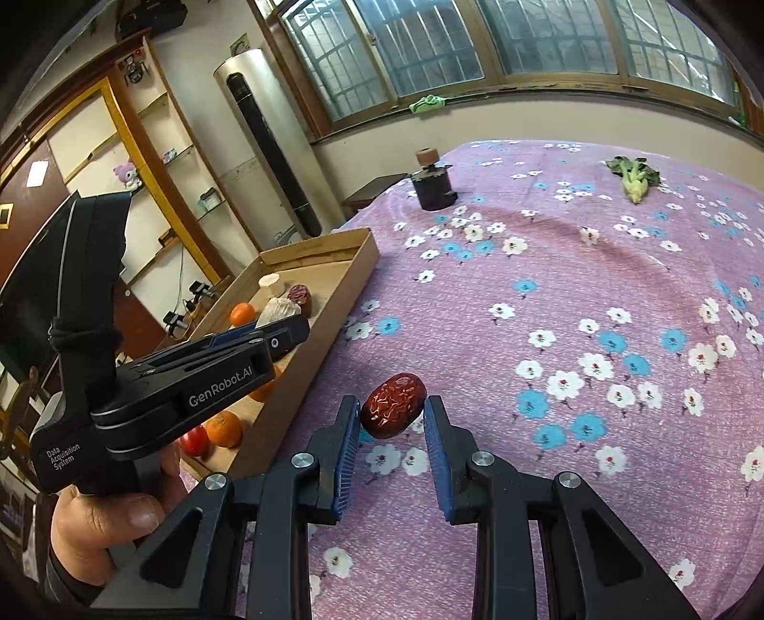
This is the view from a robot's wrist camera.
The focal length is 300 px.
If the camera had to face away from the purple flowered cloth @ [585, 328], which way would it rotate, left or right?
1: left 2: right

1

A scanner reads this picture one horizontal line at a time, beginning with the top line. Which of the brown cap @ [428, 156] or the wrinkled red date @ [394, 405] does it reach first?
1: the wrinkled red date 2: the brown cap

2

